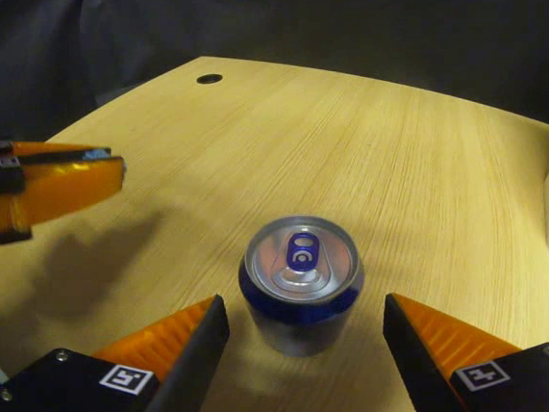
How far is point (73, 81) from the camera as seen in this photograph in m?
0.520

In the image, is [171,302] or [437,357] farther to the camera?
[171,302]

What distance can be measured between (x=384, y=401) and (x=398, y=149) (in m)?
0.306

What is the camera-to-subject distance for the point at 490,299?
202 millimetres

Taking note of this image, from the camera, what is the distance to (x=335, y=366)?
0.597ft

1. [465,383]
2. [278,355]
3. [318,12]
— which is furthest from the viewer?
[318,12]

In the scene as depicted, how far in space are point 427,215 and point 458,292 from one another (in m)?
0.096

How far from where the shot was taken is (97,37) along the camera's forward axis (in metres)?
0.481

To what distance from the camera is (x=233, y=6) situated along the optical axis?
17.41 inches

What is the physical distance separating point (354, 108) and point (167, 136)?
0.264m

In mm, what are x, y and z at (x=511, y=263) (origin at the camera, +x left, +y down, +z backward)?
(-219, 69, -223)

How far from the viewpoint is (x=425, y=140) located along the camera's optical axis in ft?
1.175

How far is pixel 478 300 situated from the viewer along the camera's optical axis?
0.204 metres

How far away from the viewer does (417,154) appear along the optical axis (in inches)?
13.37

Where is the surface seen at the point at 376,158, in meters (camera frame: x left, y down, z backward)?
(-0.116, -0.060, -0.335)

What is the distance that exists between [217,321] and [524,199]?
0.347 metres

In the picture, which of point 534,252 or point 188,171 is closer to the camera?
point 534,252

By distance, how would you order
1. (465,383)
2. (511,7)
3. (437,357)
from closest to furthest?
(465,383), (437,357), (511,7)

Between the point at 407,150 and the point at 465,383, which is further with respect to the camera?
the point at 407,150

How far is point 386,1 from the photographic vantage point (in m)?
0.332

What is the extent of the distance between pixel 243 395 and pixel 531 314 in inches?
9.49

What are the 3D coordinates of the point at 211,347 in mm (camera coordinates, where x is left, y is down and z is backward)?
(30, 75, -128)

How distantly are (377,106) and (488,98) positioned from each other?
0.692ft
